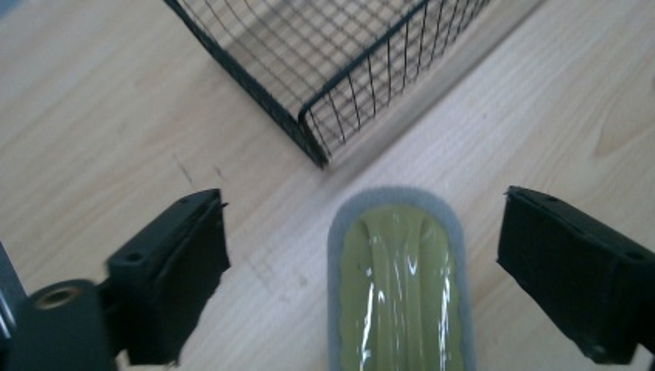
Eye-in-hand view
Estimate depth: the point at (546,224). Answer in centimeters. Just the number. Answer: 7.8
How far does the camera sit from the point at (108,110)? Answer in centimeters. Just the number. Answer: 28.4
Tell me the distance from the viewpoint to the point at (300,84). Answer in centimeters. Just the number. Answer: 25.5
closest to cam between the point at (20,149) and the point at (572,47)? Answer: point at (572,47)
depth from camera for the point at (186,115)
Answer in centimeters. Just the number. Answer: 26.7
